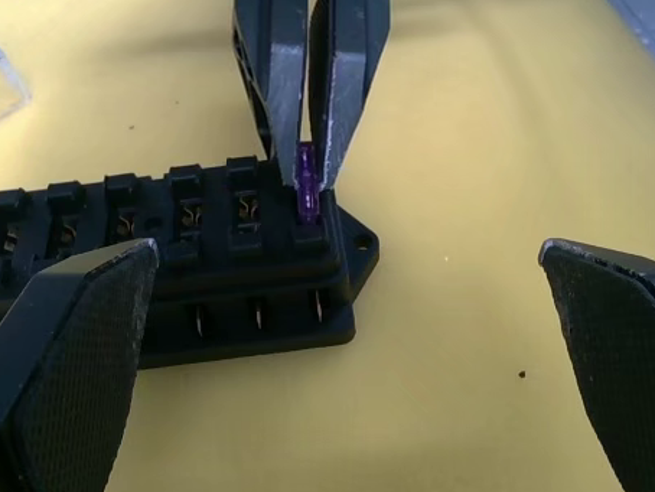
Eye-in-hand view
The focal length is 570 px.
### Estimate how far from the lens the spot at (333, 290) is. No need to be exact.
5 inches

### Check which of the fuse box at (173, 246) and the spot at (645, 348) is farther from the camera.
The fuse box at (173, 246)

